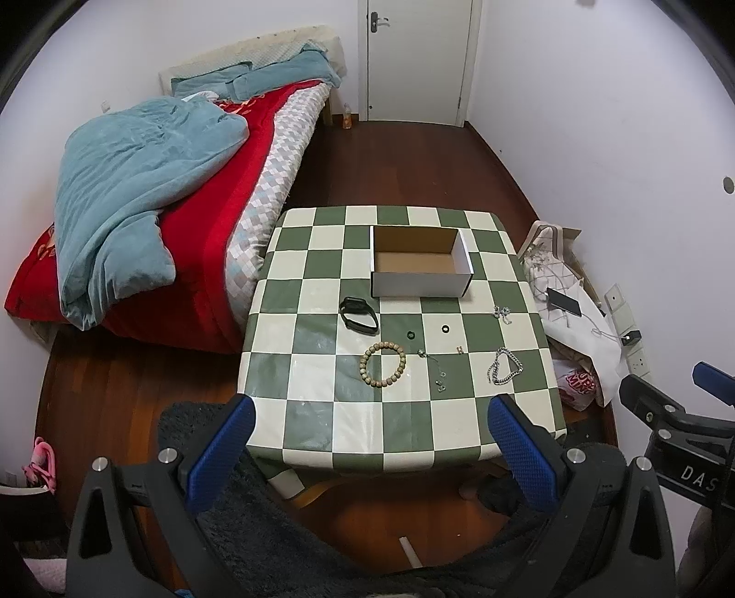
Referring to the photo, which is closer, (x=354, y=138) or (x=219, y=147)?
(x=219, y=147)

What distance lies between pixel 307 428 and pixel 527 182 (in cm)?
162.2

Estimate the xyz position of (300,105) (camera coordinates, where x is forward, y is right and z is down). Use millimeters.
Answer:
(1110, -354, -1046)

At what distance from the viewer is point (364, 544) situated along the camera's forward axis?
602mm

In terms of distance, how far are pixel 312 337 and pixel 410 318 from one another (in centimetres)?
17.6

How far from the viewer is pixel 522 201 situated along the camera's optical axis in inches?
53.87

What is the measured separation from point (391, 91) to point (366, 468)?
8.163ft

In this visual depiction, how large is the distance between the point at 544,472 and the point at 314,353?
0.426 m

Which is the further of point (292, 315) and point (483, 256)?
point (483, 256)

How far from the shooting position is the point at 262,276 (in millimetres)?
549

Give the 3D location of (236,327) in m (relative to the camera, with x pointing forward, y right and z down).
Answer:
(0.639, -0.328, 0.035)

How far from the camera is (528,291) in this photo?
1.758 ft

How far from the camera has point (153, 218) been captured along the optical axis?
488 millimetres

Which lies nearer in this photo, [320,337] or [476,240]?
[320,337]

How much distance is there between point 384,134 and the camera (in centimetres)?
187.0

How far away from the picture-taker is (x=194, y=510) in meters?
0.053

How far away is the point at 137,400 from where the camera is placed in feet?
2.534

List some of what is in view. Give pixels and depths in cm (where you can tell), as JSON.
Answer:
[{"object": "thin chain", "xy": [427, 356]}, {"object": "empty white cardboard box", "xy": [420, 264], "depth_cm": 56.5}, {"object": "black band", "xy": [359, 315]}, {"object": "closed door", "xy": [418, 60]}, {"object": "wooden bead bracelet", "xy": [383, 363]}, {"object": "green-and-white checked table", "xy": [321, 414], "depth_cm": 40.8}]
